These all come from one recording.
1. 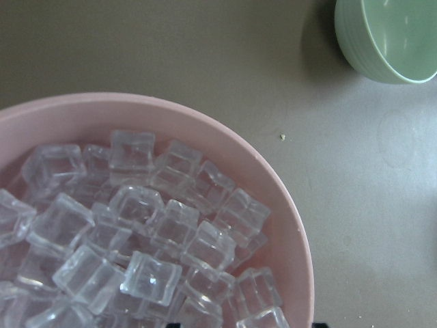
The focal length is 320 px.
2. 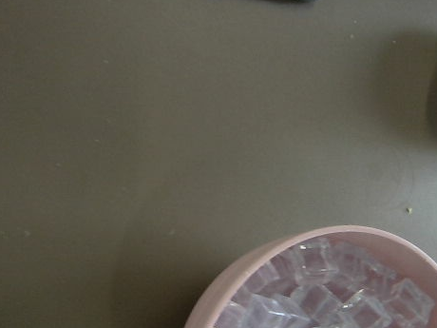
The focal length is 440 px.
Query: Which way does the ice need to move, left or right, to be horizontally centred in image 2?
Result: left
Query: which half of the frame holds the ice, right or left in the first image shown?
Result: left
